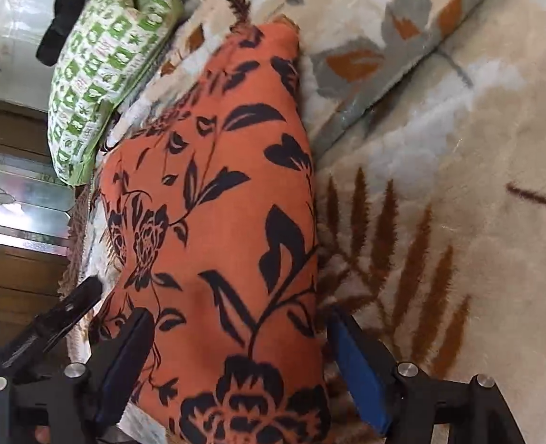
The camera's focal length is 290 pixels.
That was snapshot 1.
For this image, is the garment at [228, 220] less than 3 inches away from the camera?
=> No
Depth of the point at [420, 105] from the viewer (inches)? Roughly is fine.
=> 5 inches
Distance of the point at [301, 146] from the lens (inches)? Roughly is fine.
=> 6 inches
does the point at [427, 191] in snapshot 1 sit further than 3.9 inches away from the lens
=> Yes
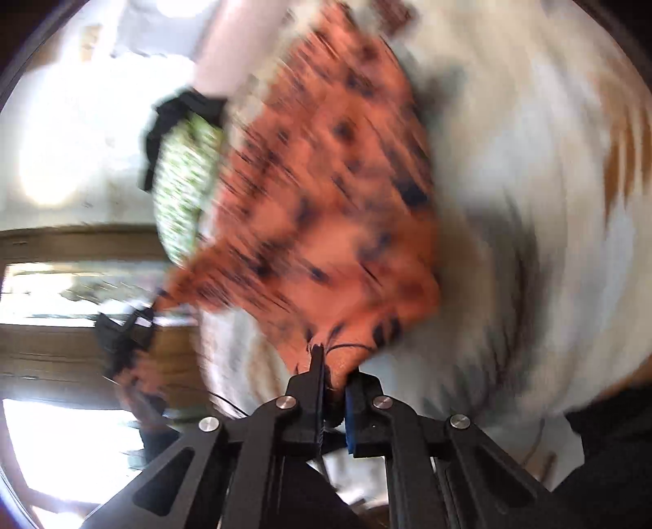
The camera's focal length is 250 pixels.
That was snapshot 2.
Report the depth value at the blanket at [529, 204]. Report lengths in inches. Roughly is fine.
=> 3 inches
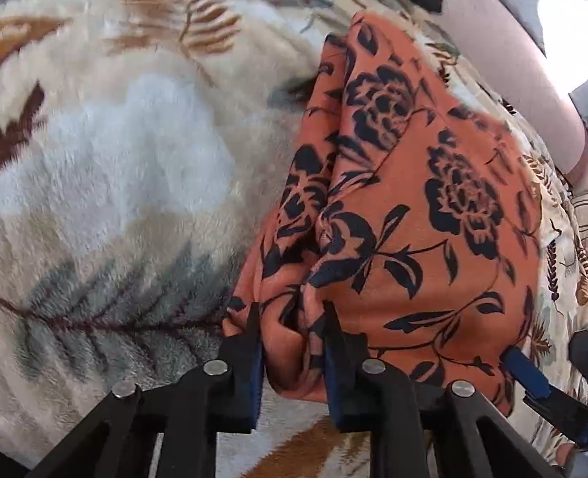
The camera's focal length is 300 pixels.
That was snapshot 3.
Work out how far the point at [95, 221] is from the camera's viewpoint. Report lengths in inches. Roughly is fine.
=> 4 inches
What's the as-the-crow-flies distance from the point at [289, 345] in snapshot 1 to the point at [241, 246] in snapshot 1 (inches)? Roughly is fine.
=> 2 inches
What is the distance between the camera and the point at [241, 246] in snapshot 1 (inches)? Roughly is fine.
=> 5 inches
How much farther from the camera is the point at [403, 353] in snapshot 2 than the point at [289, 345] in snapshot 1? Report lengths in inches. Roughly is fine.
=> 1 inch
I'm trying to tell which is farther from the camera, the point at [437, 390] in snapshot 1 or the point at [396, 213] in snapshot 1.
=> The point at [396, 213] in snapshot 1
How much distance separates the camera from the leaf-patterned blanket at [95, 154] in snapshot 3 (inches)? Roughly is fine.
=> 5 inches
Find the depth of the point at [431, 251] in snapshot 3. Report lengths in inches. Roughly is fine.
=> 5 inches
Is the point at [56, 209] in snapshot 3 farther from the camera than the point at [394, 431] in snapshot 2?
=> Yes
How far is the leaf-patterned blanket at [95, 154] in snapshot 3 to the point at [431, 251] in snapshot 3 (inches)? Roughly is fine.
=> 7 inches
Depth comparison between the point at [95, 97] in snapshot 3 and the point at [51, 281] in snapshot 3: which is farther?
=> The point at [95, 97] in snapshot 3
